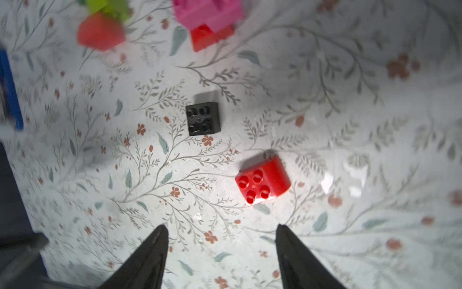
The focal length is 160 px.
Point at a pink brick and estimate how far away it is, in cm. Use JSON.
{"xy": [193, 11], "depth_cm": 13.4}
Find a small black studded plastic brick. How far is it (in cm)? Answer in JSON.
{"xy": [202, 116], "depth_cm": 17.6}
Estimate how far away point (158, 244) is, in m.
0.082
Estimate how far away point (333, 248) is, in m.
0.166
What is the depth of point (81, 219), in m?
0.322
